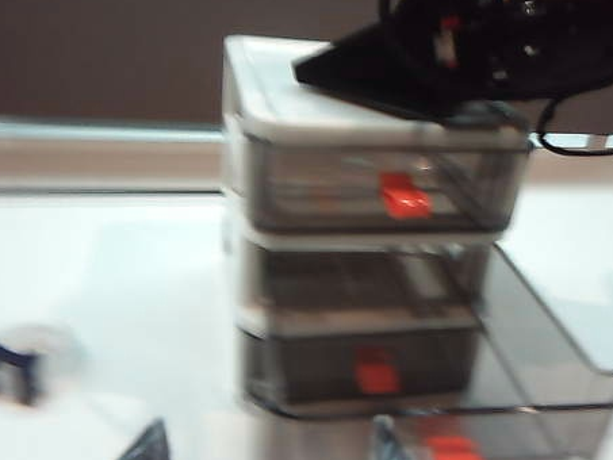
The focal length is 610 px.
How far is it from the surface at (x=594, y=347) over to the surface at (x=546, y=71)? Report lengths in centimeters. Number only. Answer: 23.1
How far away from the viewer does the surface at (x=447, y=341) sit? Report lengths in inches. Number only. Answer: 12.2
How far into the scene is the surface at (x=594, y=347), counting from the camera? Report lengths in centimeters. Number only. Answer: 40.2
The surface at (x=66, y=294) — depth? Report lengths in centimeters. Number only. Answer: 42.3
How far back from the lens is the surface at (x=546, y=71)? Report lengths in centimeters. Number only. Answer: 24.4
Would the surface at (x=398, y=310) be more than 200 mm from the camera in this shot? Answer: yes
